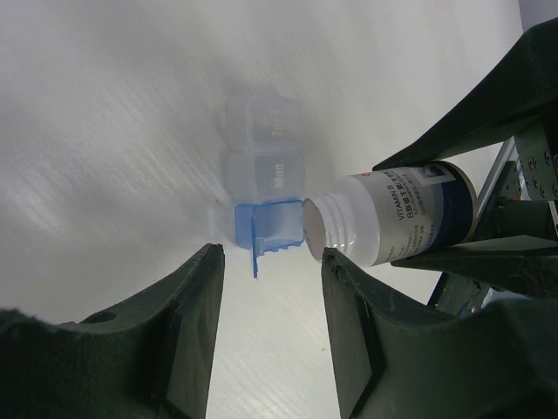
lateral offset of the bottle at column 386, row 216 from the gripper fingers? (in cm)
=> 5.5 centimetres right.
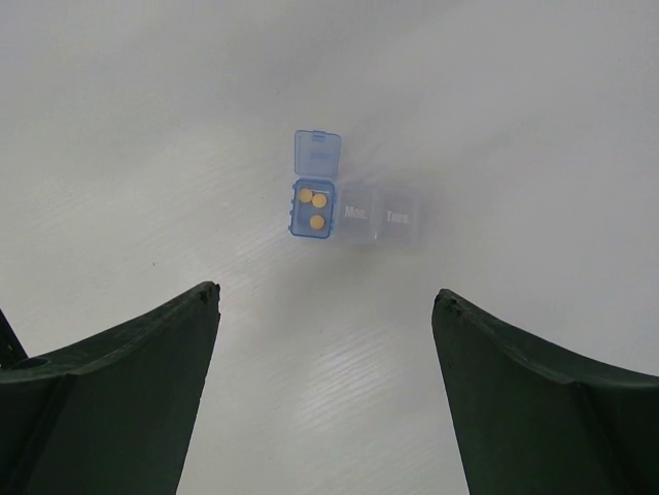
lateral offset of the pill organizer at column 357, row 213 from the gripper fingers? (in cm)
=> 2.0 centimetres right.
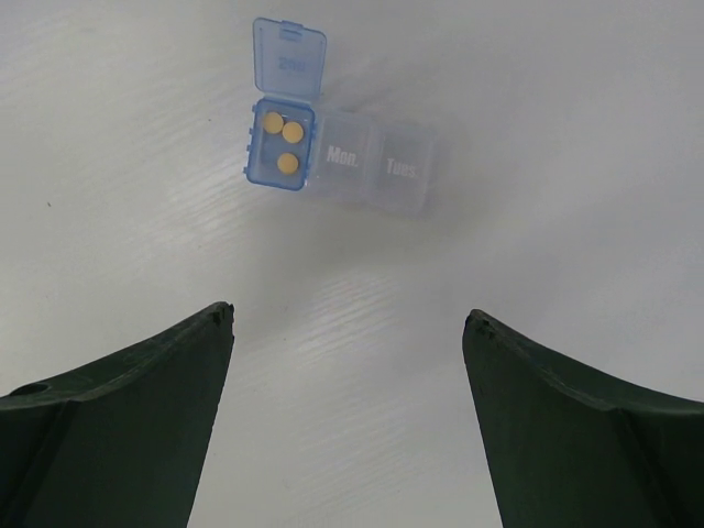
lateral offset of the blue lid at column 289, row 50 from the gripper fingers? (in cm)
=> 2.2 centimetres left.
